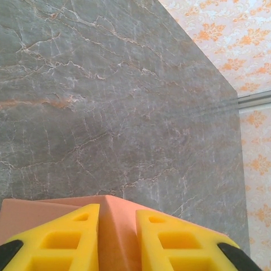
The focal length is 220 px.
Q1. How far is point [3, 126] from where the picture was taken, in m? Digits only.
A1. 0.161

Q2. Which of point [18, 62] and the card @ [116, 228] is at the greater distance from the camera?
A2. point [18, 62]

Q3. What's the depth of point [228, 182] in this frame, in m? Digits only.
A3. 0.535

Q4. Estimate how far from the lens point [25, 127] is. Use m. Digits only.
A4. 0.174

Q5. Please tell me the depth of point [258, 182] as seen from the camera. Use m. Digits only.
A5. 0.663

